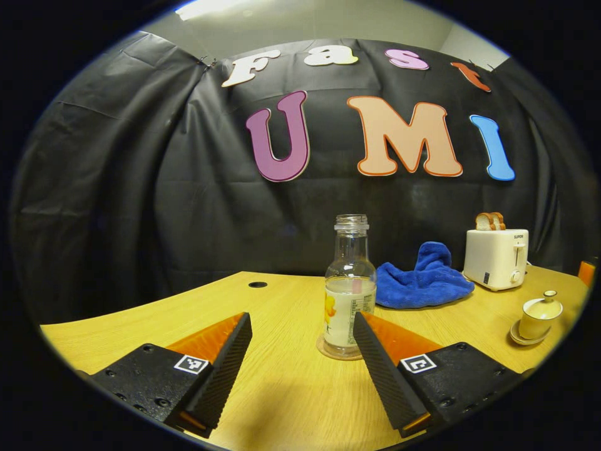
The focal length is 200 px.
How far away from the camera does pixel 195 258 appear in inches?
25.68

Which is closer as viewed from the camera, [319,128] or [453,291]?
[453,291]

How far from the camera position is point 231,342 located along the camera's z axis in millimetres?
89

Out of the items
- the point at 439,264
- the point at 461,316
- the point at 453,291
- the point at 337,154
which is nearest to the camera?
the point at 461,316

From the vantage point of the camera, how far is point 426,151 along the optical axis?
1.543ft

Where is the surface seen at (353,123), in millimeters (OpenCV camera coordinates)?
(160, -355, 528)

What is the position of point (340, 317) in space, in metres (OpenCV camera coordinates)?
(0.041, 0.110, 0.187)

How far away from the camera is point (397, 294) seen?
32.0 cm

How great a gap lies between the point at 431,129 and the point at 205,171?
77.5cm

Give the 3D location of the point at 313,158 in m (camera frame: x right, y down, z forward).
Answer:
(0.040, -0.226, 0.568)

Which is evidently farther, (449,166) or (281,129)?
(281,129)

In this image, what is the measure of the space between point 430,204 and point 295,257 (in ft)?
1.451

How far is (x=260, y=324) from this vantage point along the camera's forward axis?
289 millimetres

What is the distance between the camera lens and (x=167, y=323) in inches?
9.89

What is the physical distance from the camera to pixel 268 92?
0.591m

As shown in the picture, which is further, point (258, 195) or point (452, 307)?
point (258, 195)

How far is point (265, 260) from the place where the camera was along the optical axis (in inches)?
24.97

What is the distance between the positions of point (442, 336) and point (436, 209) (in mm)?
421

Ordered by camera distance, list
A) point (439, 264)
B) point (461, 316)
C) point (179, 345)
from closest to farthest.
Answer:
point (179, 345)
point (461, 316)
point (439, 264)

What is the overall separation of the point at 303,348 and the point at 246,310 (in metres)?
0.170

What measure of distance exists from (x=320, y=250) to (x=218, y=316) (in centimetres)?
35.8

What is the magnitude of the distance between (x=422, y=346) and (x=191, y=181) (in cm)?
77.4

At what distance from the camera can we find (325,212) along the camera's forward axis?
570 millimetres
